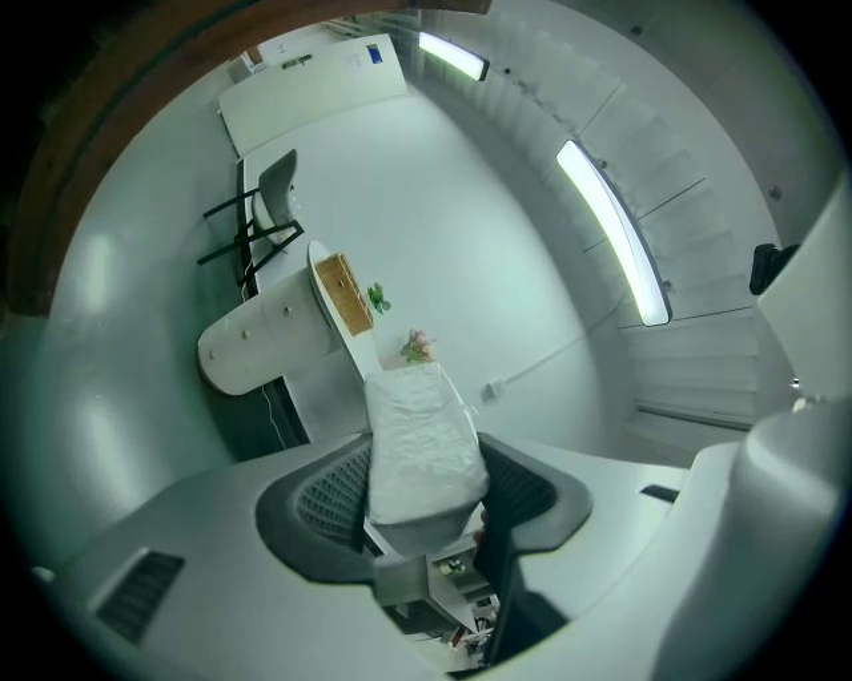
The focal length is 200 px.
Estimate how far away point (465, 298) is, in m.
1.306
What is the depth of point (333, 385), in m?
1.196
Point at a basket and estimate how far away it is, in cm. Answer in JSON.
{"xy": [336, 275], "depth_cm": 67.0}
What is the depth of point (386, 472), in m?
0.087
